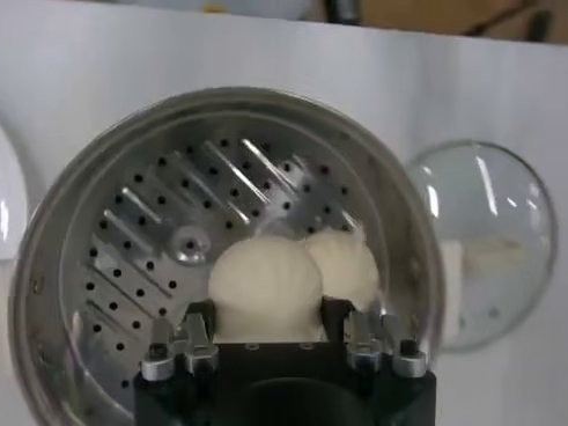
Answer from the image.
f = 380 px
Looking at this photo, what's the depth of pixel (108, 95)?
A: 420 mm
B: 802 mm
A
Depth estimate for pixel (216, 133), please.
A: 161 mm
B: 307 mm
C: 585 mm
B
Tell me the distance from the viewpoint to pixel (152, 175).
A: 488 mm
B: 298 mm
B
